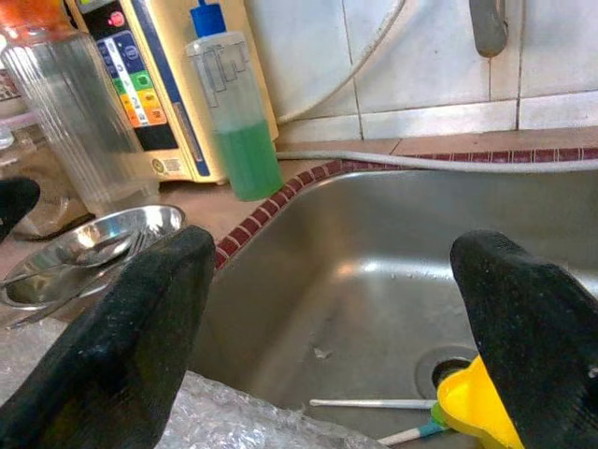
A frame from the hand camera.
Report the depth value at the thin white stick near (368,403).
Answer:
0.349 m
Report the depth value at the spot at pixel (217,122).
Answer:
0.386 m
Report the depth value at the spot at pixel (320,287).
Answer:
0.467 m
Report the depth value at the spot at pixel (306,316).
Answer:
0.442 m
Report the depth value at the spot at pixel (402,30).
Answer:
0.433 m
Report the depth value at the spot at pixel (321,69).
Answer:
0.500 m
